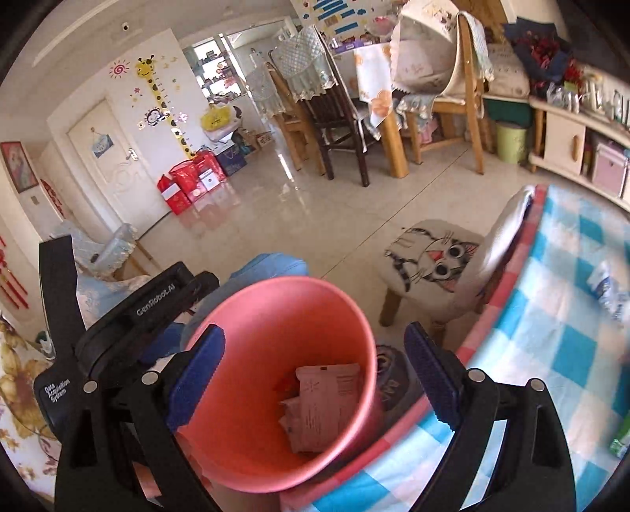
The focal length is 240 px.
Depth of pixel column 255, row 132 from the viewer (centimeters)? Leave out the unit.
304.0

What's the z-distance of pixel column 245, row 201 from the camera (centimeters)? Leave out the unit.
190.9

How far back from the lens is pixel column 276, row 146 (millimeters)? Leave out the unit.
2877

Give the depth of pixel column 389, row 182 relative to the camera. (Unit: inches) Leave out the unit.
51.0

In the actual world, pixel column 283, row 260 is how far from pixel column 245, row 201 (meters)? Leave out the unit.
1.674

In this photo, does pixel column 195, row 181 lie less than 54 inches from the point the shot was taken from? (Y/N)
N

